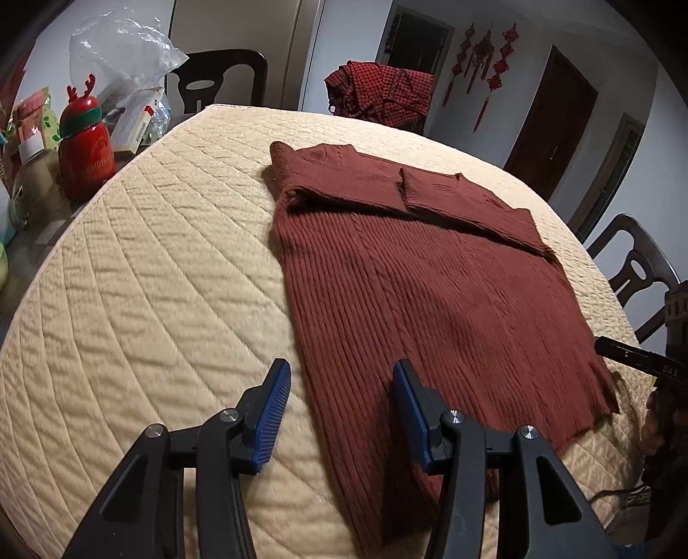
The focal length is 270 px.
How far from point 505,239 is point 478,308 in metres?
0.147

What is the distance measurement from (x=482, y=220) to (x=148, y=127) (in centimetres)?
52.3

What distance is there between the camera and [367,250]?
18.6cm

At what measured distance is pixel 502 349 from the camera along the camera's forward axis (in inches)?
6.02

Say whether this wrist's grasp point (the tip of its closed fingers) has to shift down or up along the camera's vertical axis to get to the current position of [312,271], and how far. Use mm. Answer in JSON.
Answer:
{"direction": "up", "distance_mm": 48}

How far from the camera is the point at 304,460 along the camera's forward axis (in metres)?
0.100

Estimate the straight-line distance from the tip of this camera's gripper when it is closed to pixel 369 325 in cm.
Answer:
2.8

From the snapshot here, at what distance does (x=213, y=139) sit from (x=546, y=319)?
0.483 metres

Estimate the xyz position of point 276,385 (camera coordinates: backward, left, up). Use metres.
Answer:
(-0.098, 0.025, -0.036)

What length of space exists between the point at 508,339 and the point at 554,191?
3.220 metres

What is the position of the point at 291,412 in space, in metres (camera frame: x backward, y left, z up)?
(-0.114, 0.023, -0.056)

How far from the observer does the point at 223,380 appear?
116 millimetres

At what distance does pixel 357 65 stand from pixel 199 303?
119.7 centimetres

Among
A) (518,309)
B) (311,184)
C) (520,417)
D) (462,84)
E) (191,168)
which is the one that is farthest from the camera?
(462,84)

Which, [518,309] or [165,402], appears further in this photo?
[518,309]

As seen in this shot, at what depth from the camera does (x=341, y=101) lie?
3.019 ft

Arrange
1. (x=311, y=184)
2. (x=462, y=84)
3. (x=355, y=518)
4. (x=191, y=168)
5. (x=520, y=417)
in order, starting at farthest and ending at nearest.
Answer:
(x=462, y=84) → (x=191, y=168) → (x=311, y=184) → (x=520, y=417) → (x=355, y=518)

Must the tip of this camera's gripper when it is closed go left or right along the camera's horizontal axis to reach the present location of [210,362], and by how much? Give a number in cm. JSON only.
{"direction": "left", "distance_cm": 6.6}

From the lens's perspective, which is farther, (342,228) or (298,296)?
(342,228)

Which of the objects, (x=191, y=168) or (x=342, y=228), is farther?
(x=191, y=168)

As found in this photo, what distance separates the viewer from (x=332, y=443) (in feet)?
0.344

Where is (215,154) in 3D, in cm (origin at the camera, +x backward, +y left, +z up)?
(-28.4, 16.2, 18.0)

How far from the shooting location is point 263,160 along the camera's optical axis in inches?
11.32

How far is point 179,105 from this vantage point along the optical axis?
563 millimetres

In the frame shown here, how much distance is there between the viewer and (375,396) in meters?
0.120

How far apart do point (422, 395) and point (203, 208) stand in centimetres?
21.8

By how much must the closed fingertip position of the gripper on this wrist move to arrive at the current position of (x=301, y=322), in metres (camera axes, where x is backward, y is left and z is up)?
(-0.010, 0.020, 0.019)
